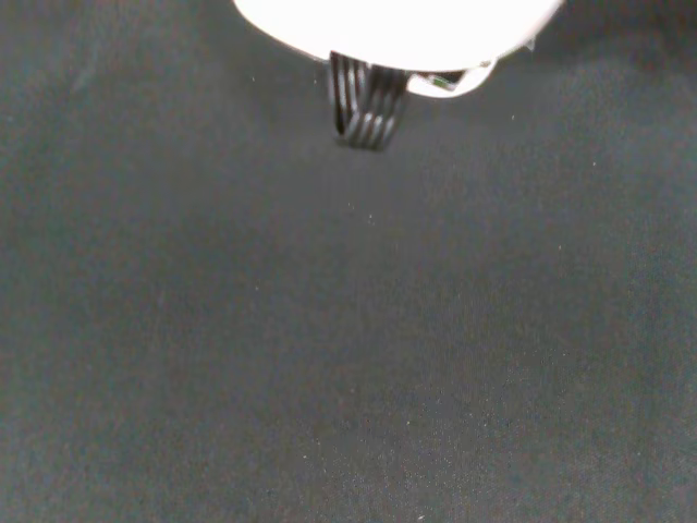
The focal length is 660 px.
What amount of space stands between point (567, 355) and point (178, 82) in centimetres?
18.8

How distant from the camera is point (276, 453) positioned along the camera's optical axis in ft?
0.787

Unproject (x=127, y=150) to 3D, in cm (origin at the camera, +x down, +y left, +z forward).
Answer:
(-4.6, 9.2, 27.4)

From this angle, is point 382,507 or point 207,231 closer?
point 382,507

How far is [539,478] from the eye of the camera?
0.228 meters

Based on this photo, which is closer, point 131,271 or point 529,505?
point 529,505

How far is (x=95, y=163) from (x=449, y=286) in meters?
0.152

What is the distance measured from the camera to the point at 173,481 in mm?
242

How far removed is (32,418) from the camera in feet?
0.829

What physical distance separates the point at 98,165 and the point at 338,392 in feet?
0.445

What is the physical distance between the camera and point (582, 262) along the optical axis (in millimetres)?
244

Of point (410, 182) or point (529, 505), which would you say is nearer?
point (529, 505)

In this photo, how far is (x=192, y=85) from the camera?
277mm

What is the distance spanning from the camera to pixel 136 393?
0.251 metres

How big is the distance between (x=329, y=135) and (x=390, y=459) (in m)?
0.126

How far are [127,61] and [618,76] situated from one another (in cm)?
19.8

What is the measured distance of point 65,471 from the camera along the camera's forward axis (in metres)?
0.247

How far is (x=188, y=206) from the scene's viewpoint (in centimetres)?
26.6

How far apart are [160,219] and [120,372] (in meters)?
0.061

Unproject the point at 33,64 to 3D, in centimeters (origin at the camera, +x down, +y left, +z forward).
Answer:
(-8.5, 13.6, 28.8)

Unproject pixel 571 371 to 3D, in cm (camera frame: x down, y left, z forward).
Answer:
(3.8, -7.7, 23.6)
